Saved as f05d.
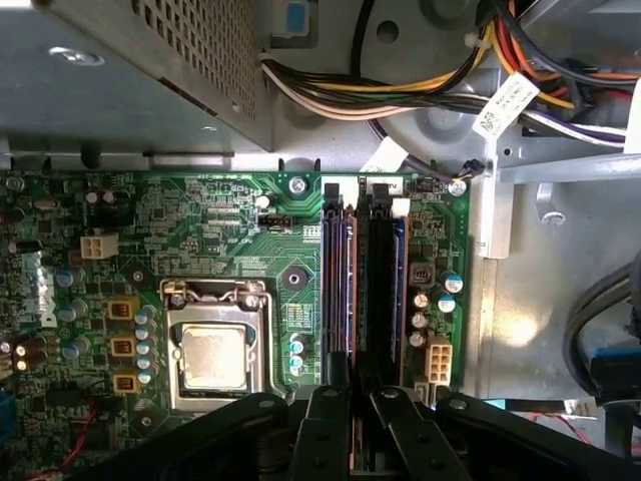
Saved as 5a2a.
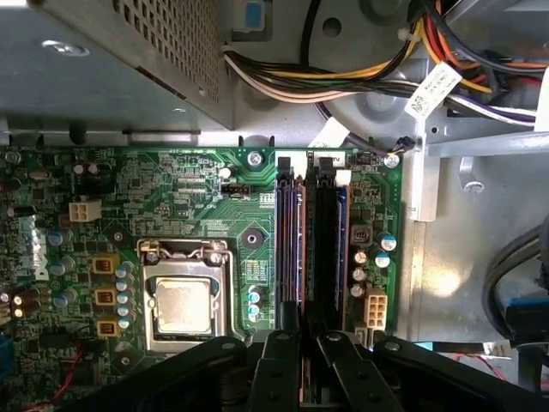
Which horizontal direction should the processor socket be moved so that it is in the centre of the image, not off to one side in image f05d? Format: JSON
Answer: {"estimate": "right"}
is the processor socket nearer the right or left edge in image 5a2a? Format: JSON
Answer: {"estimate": "left"}
